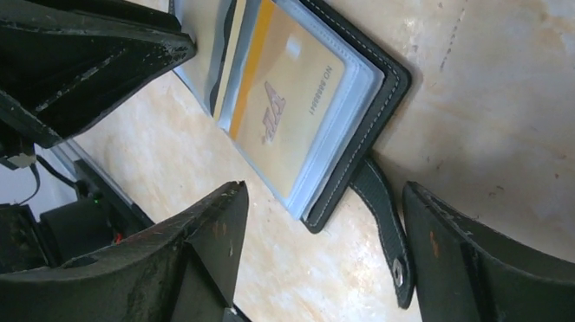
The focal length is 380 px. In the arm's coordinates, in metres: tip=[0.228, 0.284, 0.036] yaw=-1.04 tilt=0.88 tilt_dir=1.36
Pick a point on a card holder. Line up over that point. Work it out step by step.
Card holder: pixel (355, 173)
Where the gripper would land: (352, 174)
Error right in the picture ≈ 0.000 m
Error up in the picture ≈ 0.000 m
Picture right, in the arm's axes = (cos(yaw), sin(yaw)) = (cos(-1.04), sin(-1.04)) = (0.506, -0.862)
Picture up, in the arm's axes = (-sin(yaw), cos(yaw)) = (0.862, 0.506)
Move = error right × picture right + error up × picture up = 0.000 × (0.506, -0.862) + 0.000 × (0.862, 0.506) = (0.000, 0.000) m
Target = tip + move = (0.228, 0.284) + (0.000, 0.000) = (0.228, 0.284) m
Length of the move = √(0.000² + 0.000²) = 0.000 m
Lined up to begin with (within 0.02 m)? 0.000 < 0.02, so yes
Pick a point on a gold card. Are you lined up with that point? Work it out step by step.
Gold card: pixel (293, 72)
Where the gripper would land: (352, 174)
Error right in the picture ≈ -0.030 m
Error up in the picture ≈ 0.041 m
Picture right, in the arm's axes = (cos(yaw), sin(yaw)) = (cos(-1.04), sin(-1.04)) = (0.506, -0.862)
Picture up, in the arm's axes = (-sin(yaw), cos(yaw)) = (0.862, 0.506)
Move = error right × picture right + error up × picture up = -0.030 × (0.506, -0.862) + 0.041 × (0.862, 0.506) = (0.020, 0.047) m
Target = tip + move = (0.228, 0.284) + (0.020, 0.047) = (0.248, 0.331) m
Length of the move = √(0.020² + 0.047²) = 0.051 m
Lined up (within 0.02 m)? 0.051 ≥ 0.02, so no
